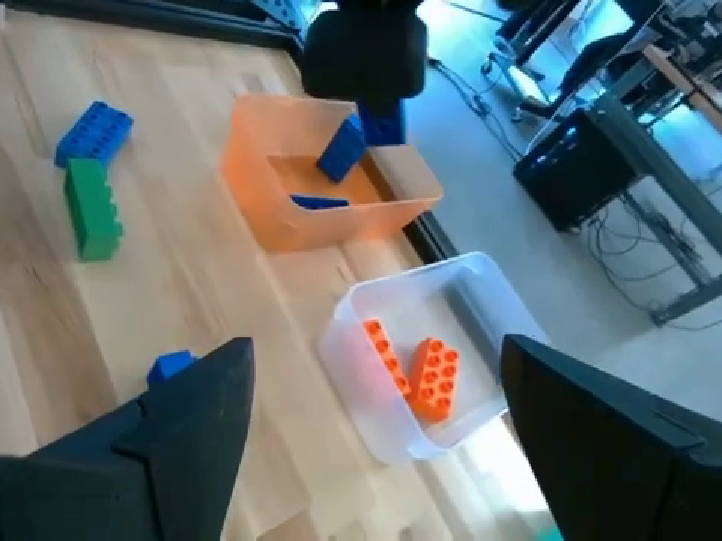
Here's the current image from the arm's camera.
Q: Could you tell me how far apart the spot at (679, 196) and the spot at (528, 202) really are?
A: 0.74 metres
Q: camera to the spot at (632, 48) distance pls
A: 3.21 metres
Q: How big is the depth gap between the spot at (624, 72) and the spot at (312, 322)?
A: 2.84 metres
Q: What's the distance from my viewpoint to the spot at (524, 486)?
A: 0.41 metres
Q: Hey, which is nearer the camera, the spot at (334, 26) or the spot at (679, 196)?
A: the spot at (334, 26)
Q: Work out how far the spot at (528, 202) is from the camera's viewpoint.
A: 2.85 metres
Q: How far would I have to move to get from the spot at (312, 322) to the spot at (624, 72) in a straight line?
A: 3.59 metres
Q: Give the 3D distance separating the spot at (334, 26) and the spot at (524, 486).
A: 0.38 metres
